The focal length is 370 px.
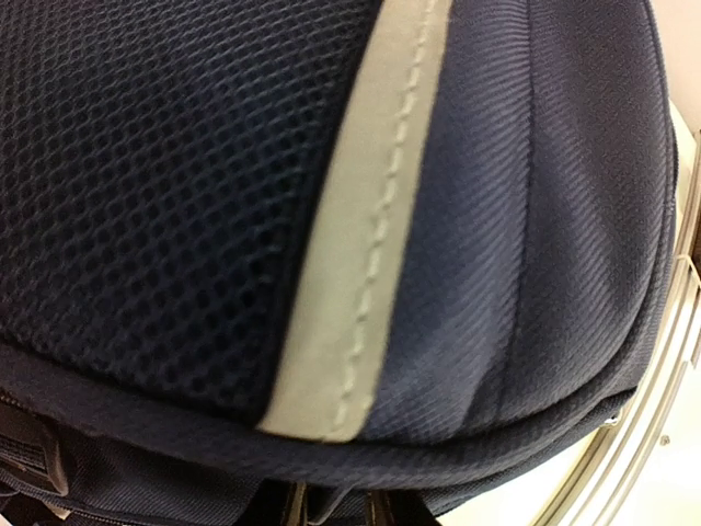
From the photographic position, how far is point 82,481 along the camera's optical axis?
84 millimetres

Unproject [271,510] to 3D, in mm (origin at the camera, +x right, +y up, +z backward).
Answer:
(-13, -45, -56)

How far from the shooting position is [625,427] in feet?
0.697

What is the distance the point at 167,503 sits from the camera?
92 mm

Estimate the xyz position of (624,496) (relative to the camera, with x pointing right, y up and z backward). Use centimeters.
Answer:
(23.5, -19.9, -20.1)

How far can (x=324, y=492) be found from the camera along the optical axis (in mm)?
64

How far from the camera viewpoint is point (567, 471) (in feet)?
0.666

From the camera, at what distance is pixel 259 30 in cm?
5.0

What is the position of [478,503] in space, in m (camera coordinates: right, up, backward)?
(0.084, -0.151, -0.184)

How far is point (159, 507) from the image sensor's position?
0.091m

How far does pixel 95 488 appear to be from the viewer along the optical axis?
8.5 centimetres

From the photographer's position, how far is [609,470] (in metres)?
0.202
